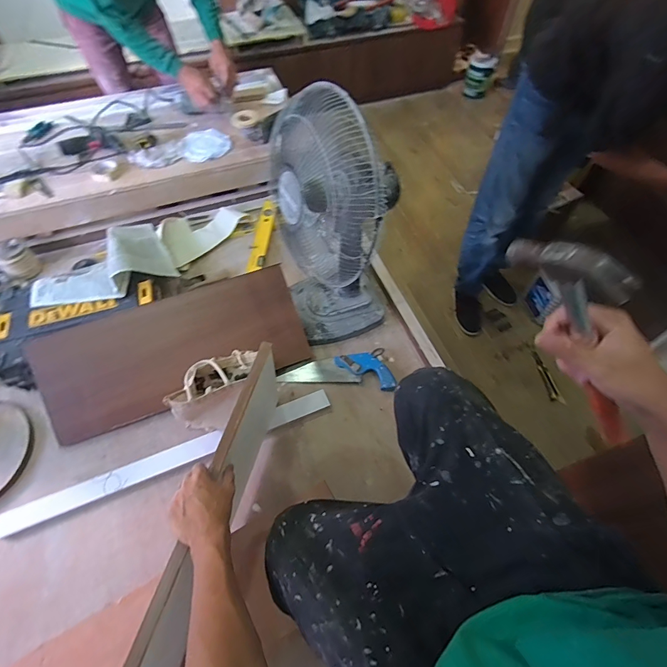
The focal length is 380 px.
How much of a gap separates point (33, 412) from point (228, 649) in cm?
95.3

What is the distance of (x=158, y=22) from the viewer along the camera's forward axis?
157.0 centimetres

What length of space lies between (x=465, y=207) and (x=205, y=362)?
66.79 inches

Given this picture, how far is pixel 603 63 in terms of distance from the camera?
33.00 inches

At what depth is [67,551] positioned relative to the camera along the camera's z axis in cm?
85.9

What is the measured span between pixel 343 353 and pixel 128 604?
30.62 inches

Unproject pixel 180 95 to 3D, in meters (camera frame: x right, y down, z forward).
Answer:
(-0.604, -0.938, 1.488)

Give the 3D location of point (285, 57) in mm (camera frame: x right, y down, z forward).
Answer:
(-291, -1674, 2293)

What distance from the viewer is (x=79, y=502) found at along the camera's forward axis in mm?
900

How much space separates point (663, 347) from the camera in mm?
1526

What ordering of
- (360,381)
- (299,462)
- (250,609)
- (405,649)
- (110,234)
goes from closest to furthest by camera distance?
(405,649)
(250,609)
(299,462)
(360,381)
(110,234)

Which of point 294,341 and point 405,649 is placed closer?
point 405,649

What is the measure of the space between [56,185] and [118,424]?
2.879 feet

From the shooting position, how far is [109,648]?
0.768 metres

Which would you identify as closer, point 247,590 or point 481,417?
point 481,417

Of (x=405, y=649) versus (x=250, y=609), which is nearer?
(x=405, y=649)

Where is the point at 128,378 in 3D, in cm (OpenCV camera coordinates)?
(-55.6, 12.2, 102.5)

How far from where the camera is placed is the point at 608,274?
0.302 metres

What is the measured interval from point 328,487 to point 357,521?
1.128ft

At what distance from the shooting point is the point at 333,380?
3.541 feet

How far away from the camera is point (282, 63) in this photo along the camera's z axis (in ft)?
7.626

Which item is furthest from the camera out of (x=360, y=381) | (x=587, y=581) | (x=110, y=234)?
(x=110, y=234)

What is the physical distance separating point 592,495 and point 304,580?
79.9 centimetres
